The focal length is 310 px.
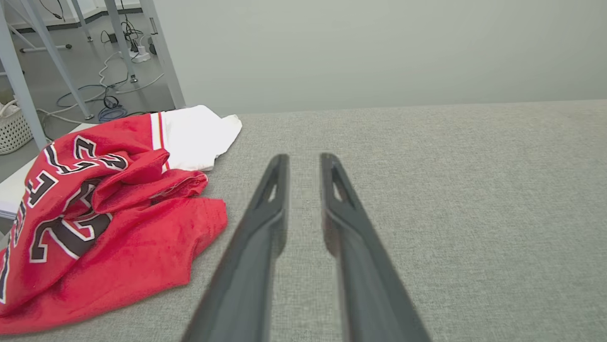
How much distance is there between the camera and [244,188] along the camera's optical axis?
32.9cm

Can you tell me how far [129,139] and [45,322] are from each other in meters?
0.17

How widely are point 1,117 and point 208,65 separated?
0.91m

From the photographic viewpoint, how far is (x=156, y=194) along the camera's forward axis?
292mm

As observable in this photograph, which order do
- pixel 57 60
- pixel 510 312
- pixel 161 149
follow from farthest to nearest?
pixel 57 60 > pixel 161 149 > pixel 510 312

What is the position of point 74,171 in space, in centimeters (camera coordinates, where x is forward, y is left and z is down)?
(25.3, 19.6, 0.1)

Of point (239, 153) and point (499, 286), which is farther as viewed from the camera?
point (239, 153)

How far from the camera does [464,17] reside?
0.57 metres

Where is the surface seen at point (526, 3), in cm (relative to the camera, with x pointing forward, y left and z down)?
(55.0, -41.7, -31.2)

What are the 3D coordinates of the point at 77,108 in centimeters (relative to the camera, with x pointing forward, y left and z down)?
(129.6, 101.1, -27.5)

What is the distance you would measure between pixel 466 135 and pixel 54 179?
427mm

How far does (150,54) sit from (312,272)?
1.99m

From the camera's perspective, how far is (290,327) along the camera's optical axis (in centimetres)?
22.7

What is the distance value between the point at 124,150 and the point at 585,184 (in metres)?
0.47

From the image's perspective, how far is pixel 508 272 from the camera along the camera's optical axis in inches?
9.60

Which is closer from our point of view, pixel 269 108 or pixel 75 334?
pixel 75 334

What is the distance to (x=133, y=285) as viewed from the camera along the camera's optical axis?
24.6 centimetres

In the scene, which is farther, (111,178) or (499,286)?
(111,178)

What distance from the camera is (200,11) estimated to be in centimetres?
58.3

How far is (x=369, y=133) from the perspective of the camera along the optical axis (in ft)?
1.30

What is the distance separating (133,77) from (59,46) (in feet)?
3.72

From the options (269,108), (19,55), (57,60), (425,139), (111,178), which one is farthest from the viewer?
(19,55)

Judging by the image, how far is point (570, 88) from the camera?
66.0 centimetres
